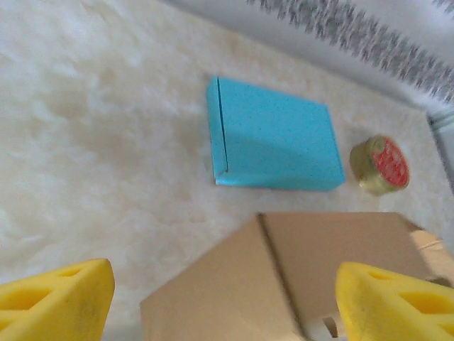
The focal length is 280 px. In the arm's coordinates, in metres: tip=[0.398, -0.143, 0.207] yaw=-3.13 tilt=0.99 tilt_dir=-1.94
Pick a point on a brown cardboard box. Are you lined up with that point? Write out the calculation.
Brown cardboard box: at (262, 287)
Going straight down, the gripper lands at: (117, 289)
Error right in the picture ≈ 0.035 m
Error up in the picture ≈ -0.002 m
Picture right, in the arm's axes = (cos(yaw), sin(yaw)) = (cos(-3.13), sin(-3.13)) = (-1.000, -0.012)
Picture up, in the arm's axes = (-sin(yaw), cos(yaw)) = (0.012, -1.000)
Move = error right × picture right + error up × picture up = 0.035 × (-1.000, -0.012) + (-0.002) × (0.012, -1.000) = (-0.035, 0.002) m
Target = tip + move = (0.398, -0.143) + (-0.035, 0.002) = (0.363, -0.141) m
Length of the move = √((-0.035)² + 0.002²) = 0.035 m
Lined up (within 0.02 m)? 0.035 ≥ 0.02, so no
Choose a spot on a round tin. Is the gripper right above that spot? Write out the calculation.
Round tin: at (379, 165)
Going straight down, the gripper lands at: (117, 289)
Error right in the picture ≈ 0.358 m
Error up in the picture ≈ 0.190 m
Picture right, in the arm's axes = (cos(yaw), sin(yaw)) = (cos(-3.13), sin(-3.13)) = (-1.000, -0.012)
Picture up, in the arm's axes = (-sin(yaw), cos(yaw)) = (0.012, -1.000)
Move = error right × picture right + error up × picture up = 0.358 × (-1.000, -0.012) + 0.190 × (0.012, -1.000) = (-0.356, -0.194) m
Target = tip + move = (0.398, -0.143) + (-0.356, -0.194) = (0.042, -0.337) m
Length of the move = √((-0.356)² + (-0.194)²) = 0.405 m
Lined up (within 0.02 m)? 0.405 ≥ 0.02, so no
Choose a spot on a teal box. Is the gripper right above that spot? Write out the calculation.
Teal box: at (273, 140)
Going straight down, the gripper lands at: (117, 289)
Error right in the picture ≈ 0.157 m
Error up in the picture ≈ 0.181 m
Picture right, in the arm's axes = (cos(yaw), sin(yaw)) = (cos(-3.13), sin(-3.13)) = (-1.000, -0.012)
Picture up, in the arm's axes = (-sin(yaw), cos(yaw)) = (0.012, -1.000)
Move = error right × picture right + error up × picture up = 0.157 × (-1.000, -0.012) + 0.181 × (0.012, -1.000) = (-0.155, -0.183) m
Target = tip + move = (0.398, -0.143) + (-0.155, -0.183) = (0.243, -0.326) m
Length of the move = √((-0.155)² + (-0.183)²) = 0.240 m
Lined up (within 0.02 m)? 0.240 ≥ 0.02, so no
